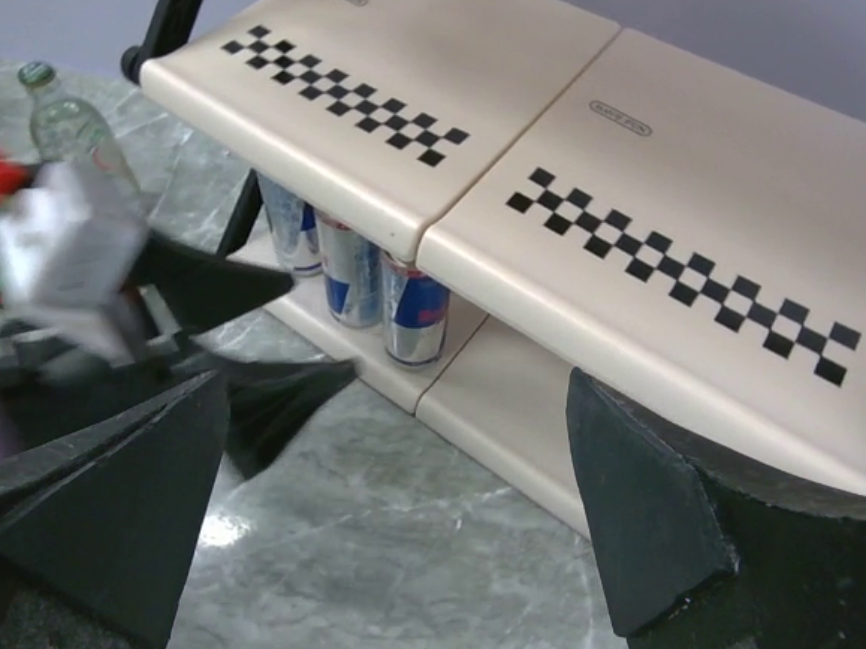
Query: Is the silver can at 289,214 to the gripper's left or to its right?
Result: Left
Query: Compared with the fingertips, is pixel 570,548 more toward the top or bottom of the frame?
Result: Bottom
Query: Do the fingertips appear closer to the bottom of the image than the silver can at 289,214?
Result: Yes
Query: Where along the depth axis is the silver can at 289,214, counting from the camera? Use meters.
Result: Around 0.477 m
